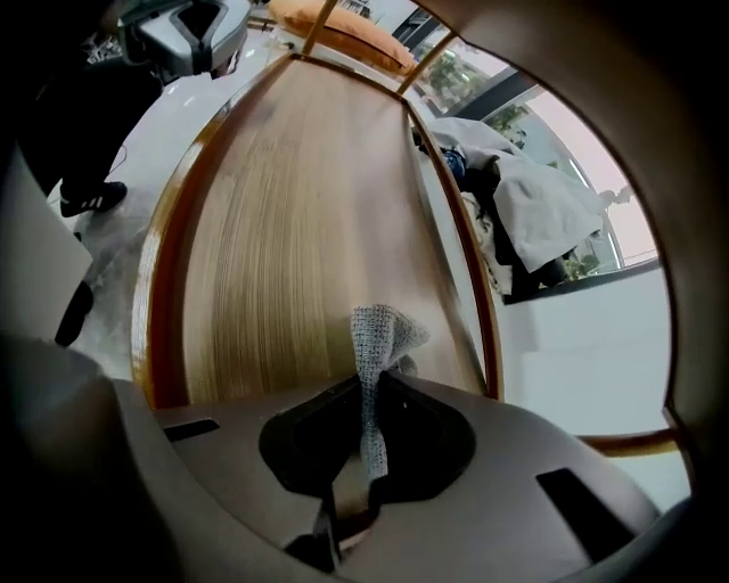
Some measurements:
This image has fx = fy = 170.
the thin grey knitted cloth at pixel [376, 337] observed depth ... 0.100 m
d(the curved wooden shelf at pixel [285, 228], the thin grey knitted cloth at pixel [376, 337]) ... 0.097 m
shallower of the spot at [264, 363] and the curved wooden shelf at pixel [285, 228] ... the spot at [264, 363]
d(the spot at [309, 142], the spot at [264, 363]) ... 0.202 m
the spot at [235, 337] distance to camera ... 0.080 m
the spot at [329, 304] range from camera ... 0.114 m
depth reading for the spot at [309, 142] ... 0.140 m
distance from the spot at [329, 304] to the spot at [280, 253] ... 0.048 m
